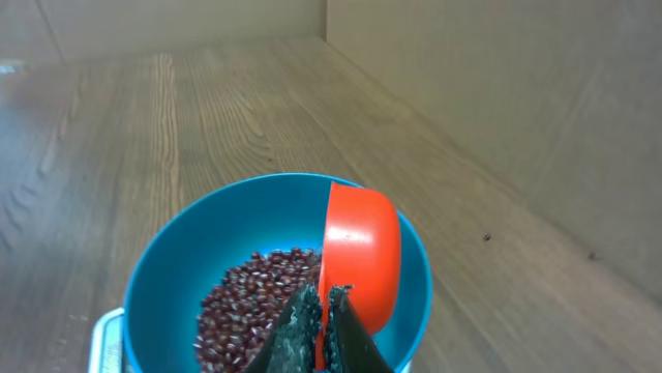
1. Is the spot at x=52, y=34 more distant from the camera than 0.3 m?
yes
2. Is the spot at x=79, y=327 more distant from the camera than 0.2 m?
yes
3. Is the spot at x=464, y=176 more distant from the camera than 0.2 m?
yes
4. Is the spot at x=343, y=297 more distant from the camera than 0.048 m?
yes
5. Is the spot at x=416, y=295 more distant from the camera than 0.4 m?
no
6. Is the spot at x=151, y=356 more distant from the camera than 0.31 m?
no
